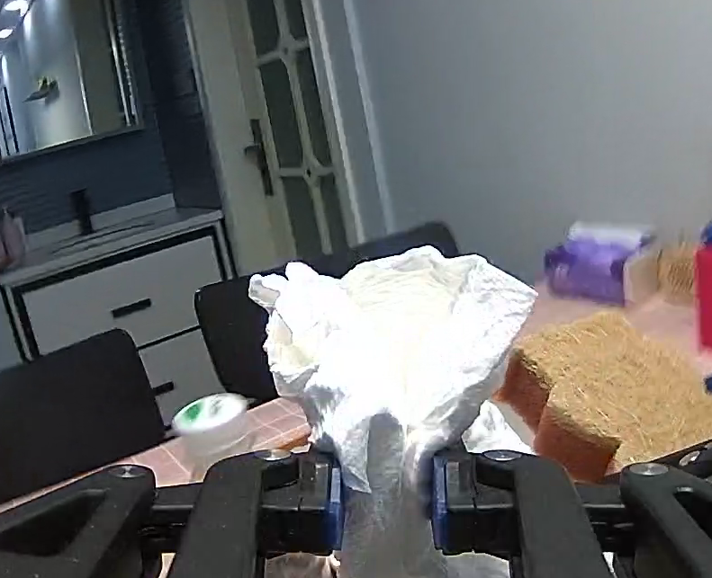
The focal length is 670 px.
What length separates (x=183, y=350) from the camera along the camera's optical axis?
2171 millimetres

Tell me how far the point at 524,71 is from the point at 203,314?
60.8cm

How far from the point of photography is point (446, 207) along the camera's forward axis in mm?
1277

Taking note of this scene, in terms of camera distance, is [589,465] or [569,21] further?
[569,21]

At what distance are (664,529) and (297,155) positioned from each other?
6.236ft

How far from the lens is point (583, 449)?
0.202 meters

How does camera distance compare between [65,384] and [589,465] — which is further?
[65,384]

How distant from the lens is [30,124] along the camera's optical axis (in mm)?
2243

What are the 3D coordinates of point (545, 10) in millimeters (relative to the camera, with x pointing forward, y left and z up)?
(918, -280, 417)

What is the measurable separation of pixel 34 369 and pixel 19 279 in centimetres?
130.5

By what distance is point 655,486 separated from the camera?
0.089 m

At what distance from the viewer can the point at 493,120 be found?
3.584ft

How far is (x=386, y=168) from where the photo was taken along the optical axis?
1.404 m

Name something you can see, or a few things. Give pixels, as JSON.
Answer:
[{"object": "crumpled white tissue wad", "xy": [391, 349]}]

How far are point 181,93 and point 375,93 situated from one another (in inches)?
45.81

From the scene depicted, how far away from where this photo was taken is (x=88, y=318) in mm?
1991

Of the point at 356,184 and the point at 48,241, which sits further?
the point at 48,241

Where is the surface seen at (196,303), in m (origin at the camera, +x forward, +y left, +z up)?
(0.893, 0.215, -0.020)
